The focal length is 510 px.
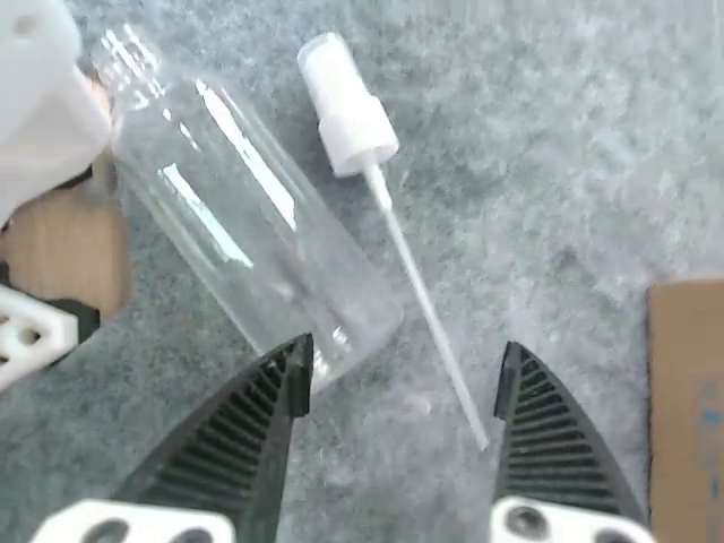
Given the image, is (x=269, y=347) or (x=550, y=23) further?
(x=550, y=23)

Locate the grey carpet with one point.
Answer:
[565,135]

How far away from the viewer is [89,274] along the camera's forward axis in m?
0.16

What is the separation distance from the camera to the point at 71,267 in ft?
0.53

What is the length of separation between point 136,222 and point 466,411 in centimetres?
13.1

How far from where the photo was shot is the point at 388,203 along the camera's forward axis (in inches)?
7.26

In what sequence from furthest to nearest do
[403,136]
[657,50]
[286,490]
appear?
[657,50] → [403,136] → [286,490]

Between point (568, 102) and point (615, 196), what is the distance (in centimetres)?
4.4

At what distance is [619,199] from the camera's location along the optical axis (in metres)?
0.21

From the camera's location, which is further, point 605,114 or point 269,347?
point 605,114

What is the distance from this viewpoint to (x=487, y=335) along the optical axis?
0.625 ft

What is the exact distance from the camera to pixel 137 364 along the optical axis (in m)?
0.16

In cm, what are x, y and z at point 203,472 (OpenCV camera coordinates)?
(-2.8, 3.3, 8.5)

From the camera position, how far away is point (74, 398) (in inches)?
6.07

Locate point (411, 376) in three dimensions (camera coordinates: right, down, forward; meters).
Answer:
(0.013, 0.037, 0.181)

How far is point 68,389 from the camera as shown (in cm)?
15.4

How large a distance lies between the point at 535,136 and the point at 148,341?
0.534ft
